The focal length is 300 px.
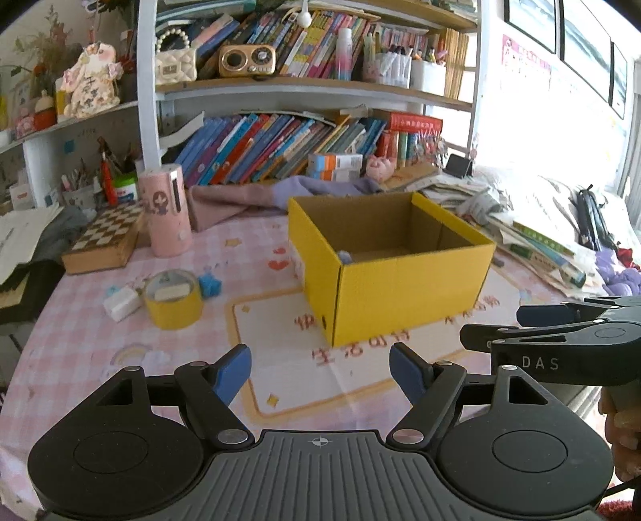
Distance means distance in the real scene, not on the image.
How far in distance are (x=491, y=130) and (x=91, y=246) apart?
1.605 metres

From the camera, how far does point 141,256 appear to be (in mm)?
519

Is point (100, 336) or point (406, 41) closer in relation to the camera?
point (100, 336)

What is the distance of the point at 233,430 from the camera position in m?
0.062

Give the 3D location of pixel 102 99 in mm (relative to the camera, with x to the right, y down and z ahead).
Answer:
(-505, -408, 456)

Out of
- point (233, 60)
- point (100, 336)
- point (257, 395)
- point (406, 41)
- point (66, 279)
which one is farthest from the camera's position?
point (406, 41)

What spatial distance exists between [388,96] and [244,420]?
0.895 metres

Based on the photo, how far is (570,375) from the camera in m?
0.095

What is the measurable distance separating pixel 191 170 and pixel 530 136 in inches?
66.52

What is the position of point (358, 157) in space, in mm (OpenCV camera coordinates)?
(101, -335, 792)

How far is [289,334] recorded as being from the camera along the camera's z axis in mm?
377

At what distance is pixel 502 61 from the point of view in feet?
3.158

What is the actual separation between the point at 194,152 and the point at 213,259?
36.8 cm

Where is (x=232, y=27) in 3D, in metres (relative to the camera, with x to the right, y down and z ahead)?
(-0.224, -0.619, 0.525)

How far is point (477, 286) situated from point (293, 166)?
1.981 ft

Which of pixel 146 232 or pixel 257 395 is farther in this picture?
pixel 146 232

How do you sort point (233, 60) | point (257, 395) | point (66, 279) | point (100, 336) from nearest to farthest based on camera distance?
point (257, 395) → point (100, 336) → point (66, 279) → point (233, 60)

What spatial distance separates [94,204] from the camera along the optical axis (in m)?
0.691

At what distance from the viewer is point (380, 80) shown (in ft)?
2.122

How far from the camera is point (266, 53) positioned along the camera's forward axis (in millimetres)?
558

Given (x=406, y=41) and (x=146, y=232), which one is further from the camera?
(x=406, y=41)

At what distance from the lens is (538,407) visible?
0.195 feet

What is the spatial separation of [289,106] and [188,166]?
38.7cm
